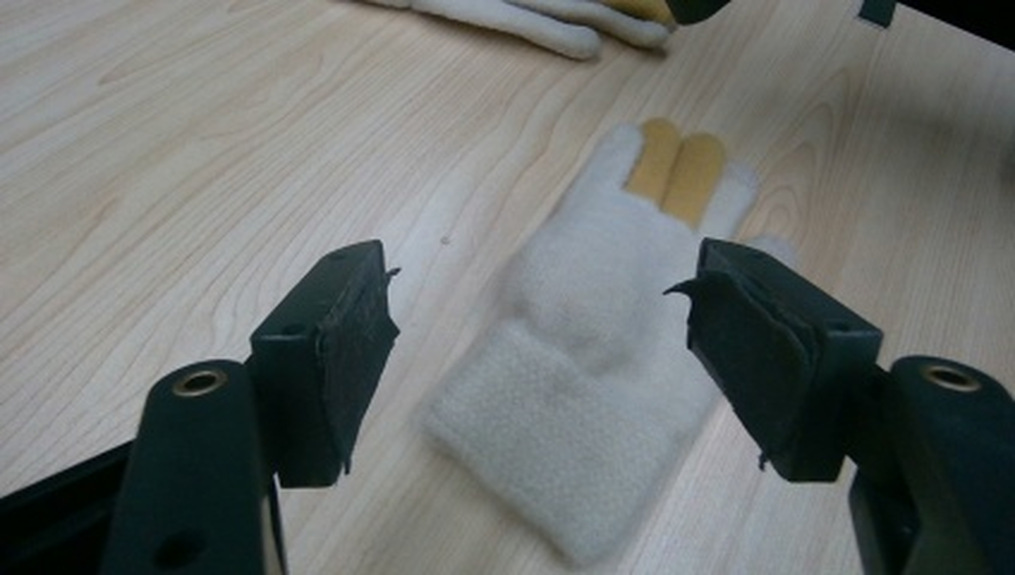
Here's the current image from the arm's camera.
the cream knitted glove located at (575, 398) width across (centimeters): 9.2
